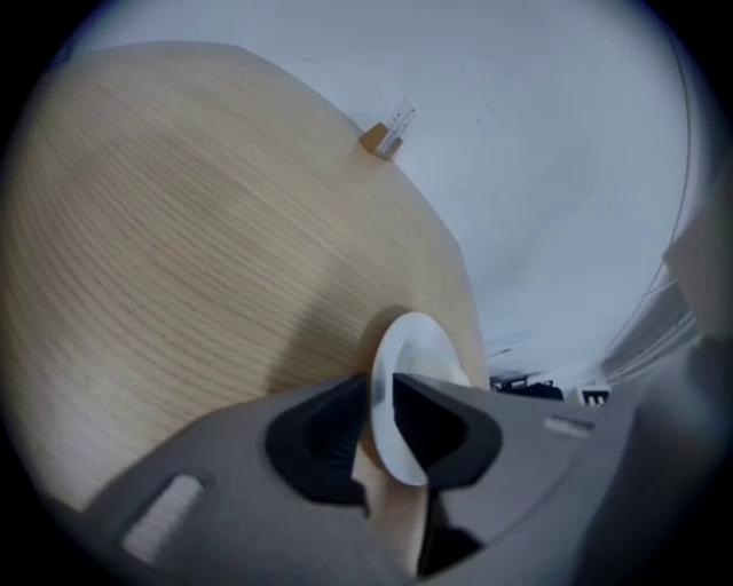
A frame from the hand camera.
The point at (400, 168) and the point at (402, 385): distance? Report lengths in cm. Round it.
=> 50 cm
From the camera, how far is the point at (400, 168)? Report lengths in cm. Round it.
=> 40 cm
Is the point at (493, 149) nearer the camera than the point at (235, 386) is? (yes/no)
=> no
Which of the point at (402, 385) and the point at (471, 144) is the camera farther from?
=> the point at (471, 144)
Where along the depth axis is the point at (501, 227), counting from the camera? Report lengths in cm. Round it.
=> 46 cm
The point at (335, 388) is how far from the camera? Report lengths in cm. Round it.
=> 8 cm
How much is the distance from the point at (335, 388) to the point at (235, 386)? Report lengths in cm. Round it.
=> 5 cm
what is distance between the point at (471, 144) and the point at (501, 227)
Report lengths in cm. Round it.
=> 27 cm
